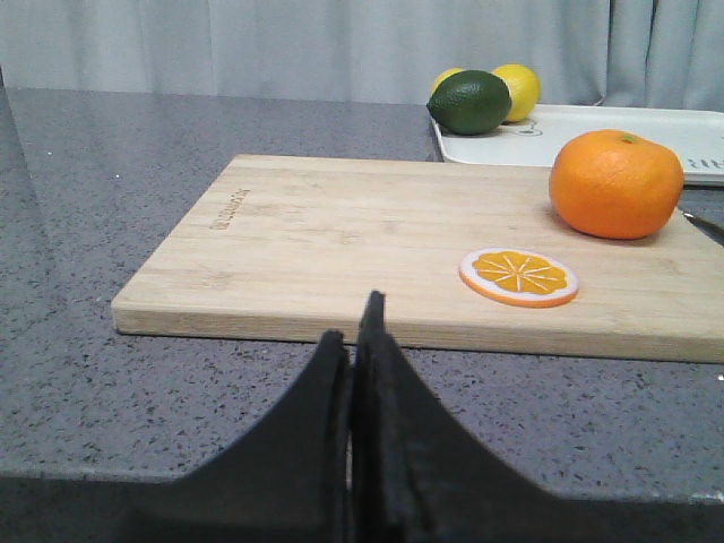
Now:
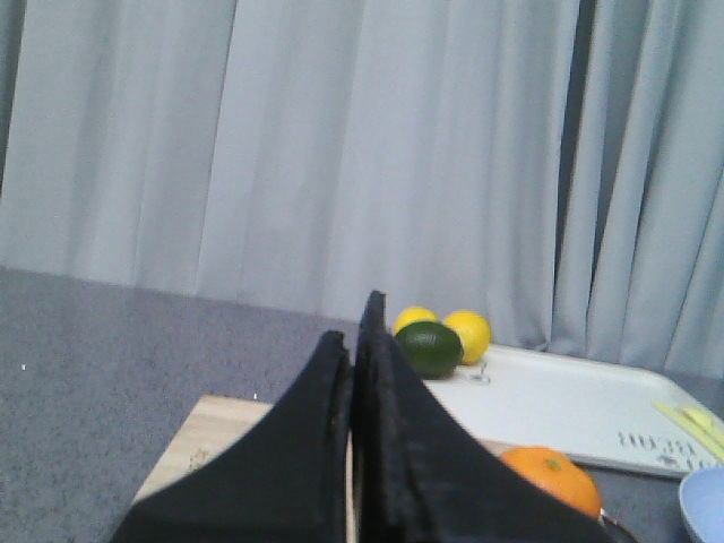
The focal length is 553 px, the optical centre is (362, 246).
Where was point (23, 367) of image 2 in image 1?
[49, 153]
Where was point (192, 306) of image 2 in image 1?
[215, 102]
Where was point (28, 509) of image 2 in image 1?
[72, 246]
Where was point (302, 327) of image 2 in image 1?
[334, 111]
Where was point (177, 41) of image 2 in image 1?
out of view
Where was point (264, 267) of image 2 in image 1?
[283, 53]
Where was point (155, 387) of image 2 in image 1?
[187, 159]
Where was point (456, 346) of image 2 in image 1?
[504, 95]
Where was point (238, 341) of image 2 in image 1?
[267, 123]
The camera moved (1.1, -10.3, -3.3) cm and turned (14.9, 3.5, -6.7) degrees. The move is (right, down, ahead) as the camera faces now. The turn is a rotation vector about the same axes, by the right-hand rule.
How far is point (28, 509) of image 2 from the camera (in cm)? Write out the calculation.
Same point in image 1: (72, 246)
Lens distortion: small
Without the rotation = (72, 246) rotated by (-14.9, -3.5, 6.7) degrees = (12, 357)
Shift in y = 357 - 509 = -152 px
Pixels from centre = 357 - 246 = 111 px
Depth = (focal length * move down - pixels from centre * move ahead) / shift = (553 * (-10.3) - 111 * (-3.3)) / (-152) = (-5695.9 - (-366.3)) / (-152) = -5329.6 / (-152) = 35.1 cm
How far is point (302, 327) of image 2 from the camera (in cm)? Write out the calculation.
Same point in image 1: (334, 111)
Lens distortion: small
Without the rotation = (334, 111) rotated by (-14.9, -3.5, 6.7) degrees = (308, 253)
Shift in y = 253 - 327 = -74 px
Pixels from centre = 253 - 246 = 7 px
Depth = (focal length * move down - pixels from centre * move ahead) / shift = (553 * (-10.3) - 7 * (-3.3)) / (-74) = (-5695.9 - (-23.1)) / (-74) = -5672.8 / (-74) = 76.7 cm
